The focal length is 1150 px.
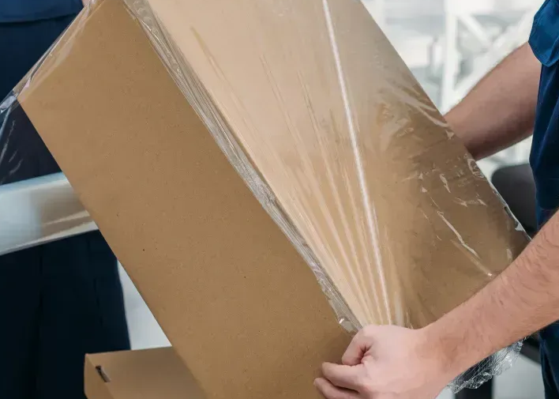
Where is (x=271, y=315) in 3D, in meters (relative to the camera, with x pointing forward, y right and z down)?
(1.02, -0.01, 0.10)

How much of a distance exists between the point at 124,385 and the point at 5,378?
0.34 m

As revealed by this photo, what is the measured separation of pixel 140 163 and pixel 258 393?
0.24 m

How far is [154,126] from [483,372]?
1.31 feet

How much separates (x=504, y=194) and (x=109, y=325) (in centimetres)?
116

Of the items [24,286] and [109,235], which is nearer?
[109,235]

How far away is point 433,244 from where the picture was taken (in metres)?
1.11

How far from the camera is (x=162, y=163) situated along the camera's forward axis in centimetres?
103

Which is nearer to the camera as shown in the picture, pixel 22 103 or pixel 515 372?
pixel 22 103

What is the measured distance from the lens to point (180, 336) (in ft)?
3.57

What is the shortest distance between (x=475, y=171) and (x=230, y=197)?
1.06 feet

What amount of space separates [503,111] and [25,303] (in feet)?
2.21

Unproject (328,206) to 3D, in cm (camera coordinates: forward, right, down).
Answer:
(104, 4, 1)

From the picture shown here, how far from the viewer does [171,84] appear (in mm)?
997

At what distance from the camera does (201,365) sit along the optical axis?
1082 mm

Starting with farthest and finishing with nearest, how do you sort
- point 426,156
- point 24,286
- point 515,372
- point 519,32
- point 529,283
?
point 519,32, point 515,372, point 24,286, point 426,156, point 529,283

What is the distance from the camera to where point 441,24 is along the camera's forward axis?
16.5ft

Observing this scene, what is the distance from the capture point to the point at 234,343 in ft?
3.46

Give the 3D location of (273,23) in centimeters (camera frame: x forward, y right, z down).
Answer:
(112, -1, -17)

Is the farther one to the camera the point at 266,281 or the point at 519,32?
the point at 519,32

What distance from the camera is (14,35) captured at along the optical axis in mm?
1533

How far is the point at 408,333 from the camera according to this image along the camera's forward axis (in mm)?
999

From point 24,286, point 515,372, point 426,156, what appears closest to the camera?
point 426,156
